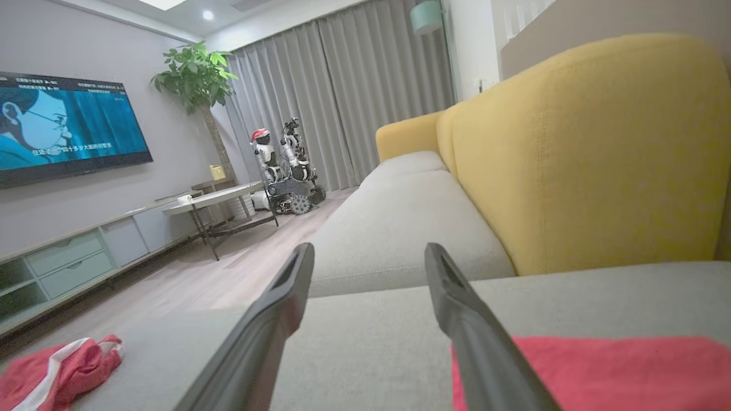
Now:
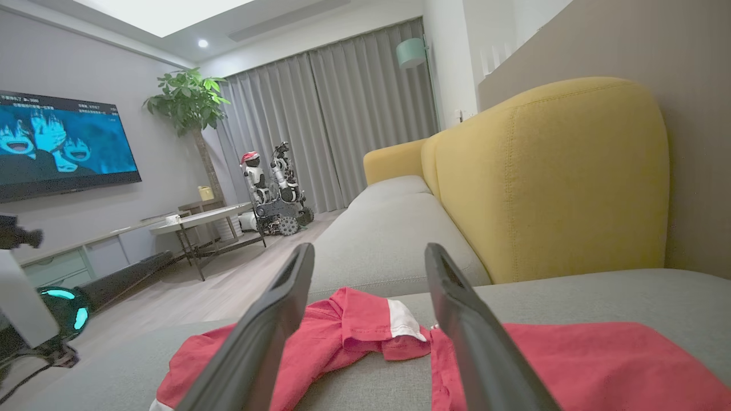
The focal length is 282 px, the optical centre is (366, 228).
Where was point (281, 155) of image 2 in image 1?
[291, 132]
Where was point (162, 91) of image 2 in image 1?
[169, 68]
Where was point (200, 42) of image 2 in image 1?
[205, 14]
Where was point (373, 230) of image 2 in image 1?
[386, 212]
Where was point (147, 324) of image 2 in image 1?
[164, 304]
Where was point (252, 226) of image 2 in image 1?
[265, 205]
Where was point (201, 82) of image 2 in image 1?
[207, 57]
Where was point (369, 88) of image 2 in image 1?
[382, 57]
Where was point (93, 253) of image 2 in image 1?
[109, 234]
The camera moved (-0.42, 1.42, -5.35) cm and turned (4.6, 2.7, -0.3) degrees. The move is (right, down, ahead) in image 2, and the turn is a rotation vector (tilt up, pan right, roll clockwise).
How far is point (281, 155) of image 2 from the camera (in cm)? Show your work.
Same point in image 1: (291, 132)
Lens distortion: small
Without the rotation = (291, 132) rotated by (-4.6, -2.7, 0.3) degrees = (279, 155)
Parallax in x = 279 − 281 = -2 px, too small to triangulate
Depth ≈ 301.4 cm
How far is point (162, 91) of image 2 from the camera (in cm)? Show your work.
Same point in image 1: (169, 68)
Lens distortion: small
Without the rotation = (169, 68) rotated by (-4.6, -2.7, 0.3) degrees = (158, 91)
Parallax in x = 158 − 162 = -4 px, too small to triangulate
Depth ≈ 300.9 cm
